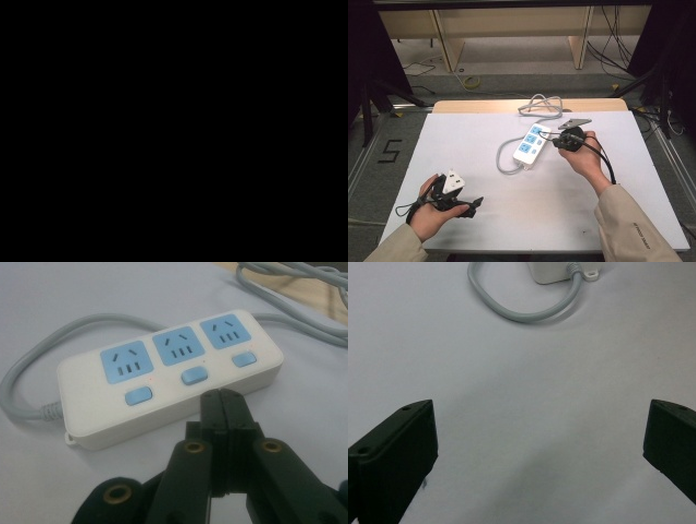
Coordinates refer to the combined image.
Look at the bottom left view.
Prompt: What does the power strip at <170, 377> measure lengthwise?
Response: 6.6 inches

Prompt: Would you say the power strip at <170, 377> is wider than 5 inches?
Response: no

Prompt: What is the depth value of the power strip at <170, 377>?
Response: 6.9 inches

